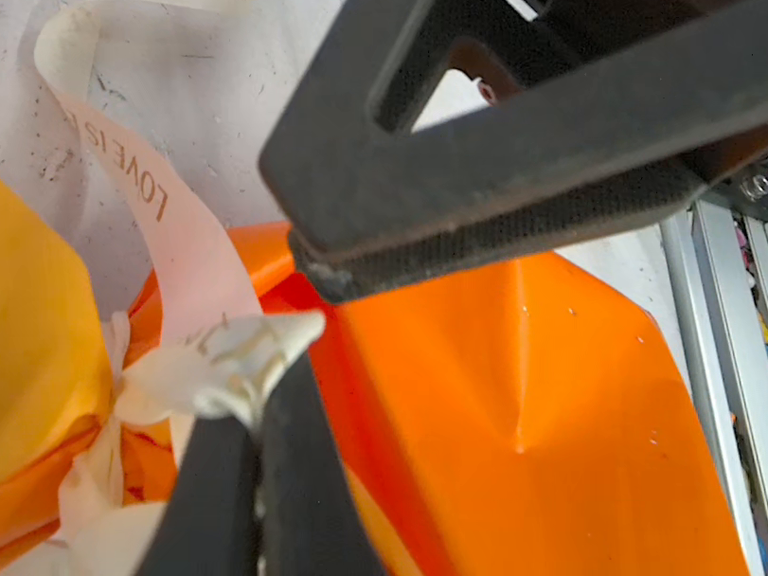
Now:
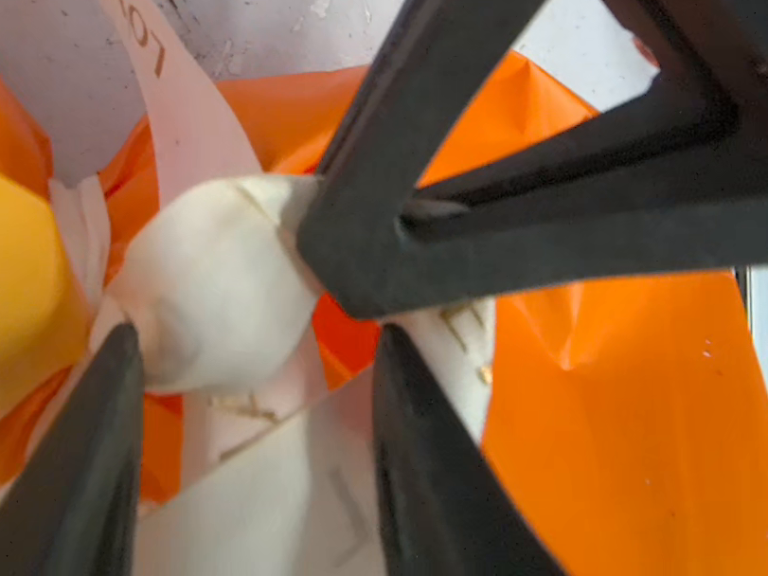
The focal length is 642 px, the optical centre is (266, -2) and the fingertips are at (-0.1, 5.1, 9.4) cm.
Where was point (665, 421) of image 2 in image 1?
[611, 493]
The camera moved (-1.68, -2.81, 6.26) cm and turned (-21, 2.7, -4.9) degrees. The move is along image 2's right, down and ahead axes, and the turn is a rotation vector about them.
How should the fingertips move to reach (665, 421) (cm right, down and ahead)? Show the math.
Same point in image 1: (611, 493)
Lens distortion: small
With the camera's turn undone = (611, 493) rotated by (21, -2.7, 4.9) degrees = (490, 204)
Shift in y = 204 − 421 = -217 px
Pixels from centre = 204 − (-2) = 206 px
Depth = (focal length × move down − pixels from centre × move ahead) ÷ shift = (642 × (-2.81) − 206 × 6.26) ÷ (-217) = (-1804.02 − 1289.56) ÷ (-217) = -3093.58 ÷ (-217) = 14.3 cm
Right of the camera ≈ 9.0 cm
Down from the camera ≈ 8.9 cm
Offset = (right, down, depth) − fingertips = (9.0, 8.9, 14.3) − (-0.1, 5.1, 9.4) = (9.1, 3.8, 4.9) cm
Between the fingers? no
